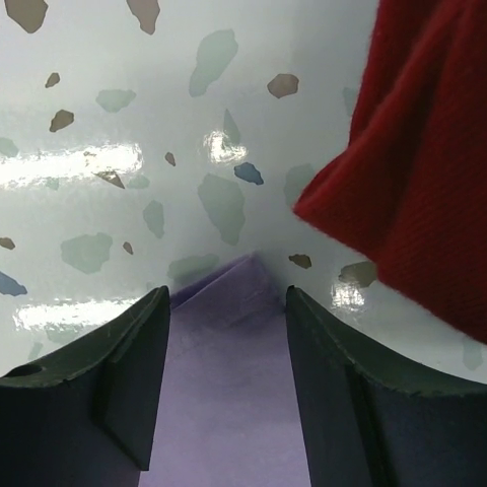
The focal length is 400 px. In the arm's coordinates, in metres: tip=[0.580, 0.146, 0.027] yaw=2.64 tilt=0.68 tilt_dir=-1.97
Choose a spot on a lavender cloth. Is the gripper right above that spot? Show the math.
Lavender cloth: pixel (227, 431)
Going straight down, the gripper lands at: (228, 292)
Error right in the picture ≈ -0.001 m
Error up in the picture ≈ -0.065 m
Picture right, in the arm's axes = (cos(yaw), sin(yaw)) = (cos(2.64), sin(2.64)) = (-0.877, 0.481)
Picture up, in the arm's axes = (-sin(yaw), cos(yaw)) = (-0.481, -0.877)
Move = error right × picture right + error up × picture up = -0.001 × (-0.877, 0.481) + (-0.065) × (-0.481, -0.877) = (0.032, 0.057) m
Target = tip + move = (0.580, 0.146) + (0.032, 0.057) = (0.612, 0.203) m
Distance to move = √(0.032² + 0.057²) = 0.065 m
Lined up (within 0.02 m)? 0.065 ≥ 0.02, so no
